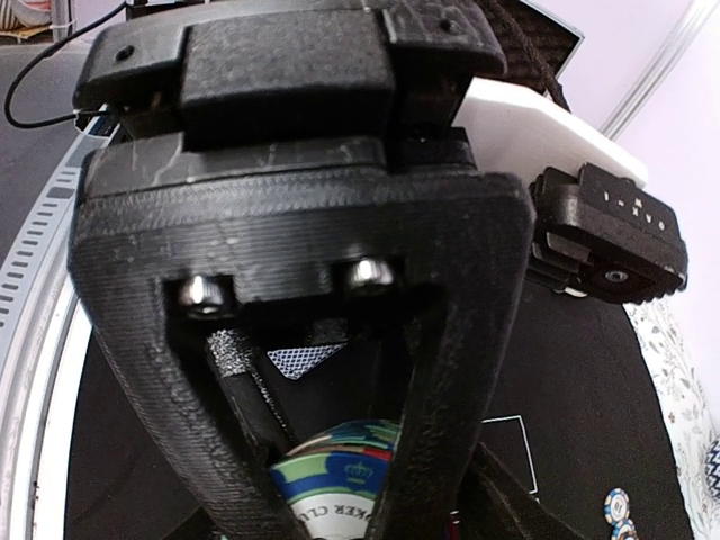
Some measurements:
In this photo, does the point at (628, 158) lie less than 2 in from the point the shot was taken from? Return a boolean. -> False
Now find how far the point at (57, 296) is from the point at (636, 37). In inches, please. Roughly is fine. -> About 35 in
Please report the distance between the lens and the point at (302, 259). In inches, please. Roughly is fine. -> About 2 in
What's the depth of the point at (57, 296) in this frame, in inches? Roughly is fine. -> About 9 in
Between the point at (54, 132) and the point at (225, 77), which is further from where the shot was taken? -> The point at (54, 132)
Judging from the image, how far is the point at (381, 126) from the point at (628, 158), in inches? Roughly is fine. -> About 3 in
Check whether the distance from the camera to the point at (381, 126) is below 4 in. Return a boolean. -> True
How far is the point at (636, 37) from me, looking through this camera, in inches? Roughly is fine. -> About 19 in
